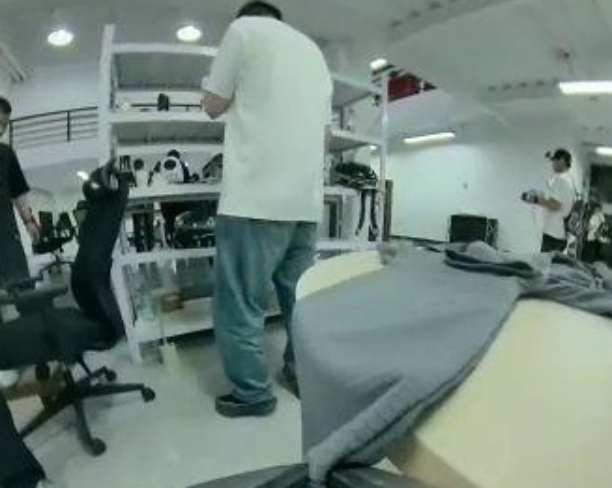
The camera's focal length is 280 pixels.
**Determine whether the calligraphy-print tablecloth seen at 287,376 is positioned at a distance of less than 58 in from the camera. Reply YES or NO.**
I can't spot any calligraphy-print tablecloth.

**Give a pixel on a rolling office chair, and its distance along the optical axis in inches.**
88,301, 42 in

